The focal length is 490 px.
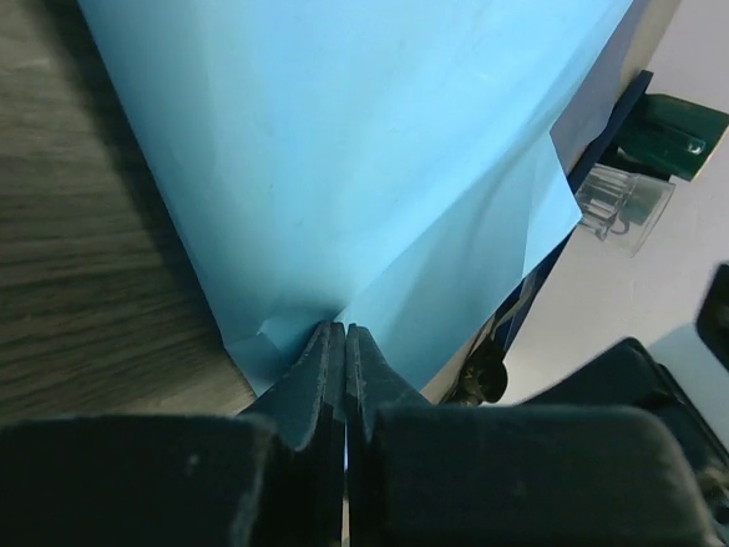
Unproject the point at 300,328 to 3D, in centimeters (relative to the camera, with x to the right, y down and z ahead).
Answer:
(-1.7, 1.5, 13.2)

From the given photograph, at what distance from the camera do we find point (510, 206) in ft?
0.801

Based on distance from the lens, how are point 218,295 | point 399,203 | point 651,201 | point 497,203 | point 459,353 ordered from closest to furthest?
point 218,295
point 399,203
point 497,203
point 459,353
point 651,201

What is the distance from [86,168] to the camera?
0.068m

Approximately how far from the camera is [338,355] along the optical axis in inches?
4.48

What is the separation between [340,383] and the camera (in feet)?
0.314

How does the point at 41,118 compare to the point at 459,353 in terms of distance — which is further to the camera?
the point at 459,353

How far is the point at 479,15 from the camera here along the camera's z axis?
134 mm

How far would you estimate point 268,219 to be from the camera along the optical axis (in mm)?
102

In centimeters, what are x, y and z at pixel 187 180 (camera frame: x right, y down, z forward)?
(-2.9, -1.6, 8.0)

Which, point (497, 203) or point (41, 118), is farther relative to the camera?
point (497, 203)

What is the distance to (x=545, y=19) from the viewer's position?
0.561 feet

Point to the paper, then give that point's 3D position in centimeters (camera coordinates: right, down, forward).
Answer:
(365, 132), at (0.0, -3.4, 11.6)

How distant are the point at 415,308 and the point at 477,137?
2.80 inches

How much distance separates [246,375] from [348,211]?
0.166 ft

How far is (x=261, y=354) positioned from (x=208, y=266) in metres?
0.035

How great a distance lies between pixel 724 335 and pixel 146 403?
197mm

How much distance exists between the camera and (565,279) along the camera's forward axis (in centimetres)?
79.1
